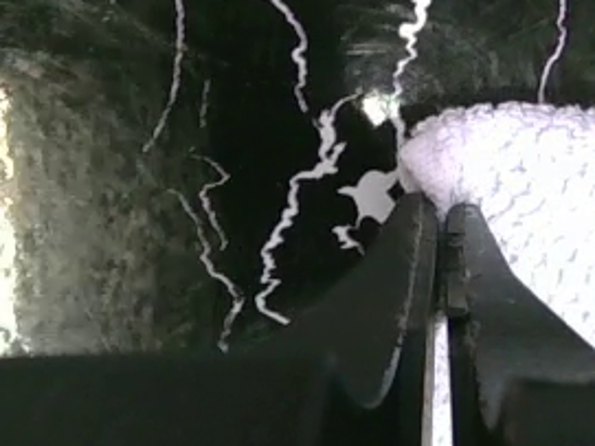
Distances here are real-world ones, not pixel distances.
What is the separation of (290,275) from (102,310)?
31mm

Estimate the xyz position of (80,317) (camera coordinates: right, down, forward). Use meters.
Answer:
(-0.035, 0.015, 0.152)

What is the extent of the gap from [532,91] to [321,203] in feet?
0.139

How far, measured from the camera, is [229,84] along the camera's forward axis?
143mm

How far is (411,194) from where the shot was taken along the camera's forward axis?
14.5cm

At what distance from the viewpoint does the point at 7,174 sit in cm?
14.4

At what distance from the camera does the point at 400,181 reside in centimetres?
15.0

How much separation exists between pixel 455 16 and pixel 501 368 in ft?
0.267

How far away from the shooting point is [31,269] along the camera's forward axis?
0.149m

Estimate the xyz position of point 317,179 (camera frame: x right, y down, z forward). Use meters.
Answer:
(0.004, -0.008, 0.149)

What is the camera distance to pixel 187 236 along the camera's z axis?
15.0 cm

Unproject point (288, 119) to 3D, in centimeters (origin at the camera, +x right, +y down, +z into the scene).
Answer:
(-0.1, -1.7, 14.5)

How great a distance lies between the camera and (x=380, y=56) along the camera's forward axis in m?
0.144

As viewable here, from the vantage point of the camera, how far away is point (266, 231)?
5.95 inches

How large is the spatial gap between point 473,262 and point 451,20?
0.052 meters

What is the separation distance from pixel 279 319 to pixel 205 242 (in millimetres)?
19

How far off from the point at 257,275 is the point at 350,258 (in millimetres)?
16

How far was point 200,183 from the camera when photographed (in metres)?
0.147
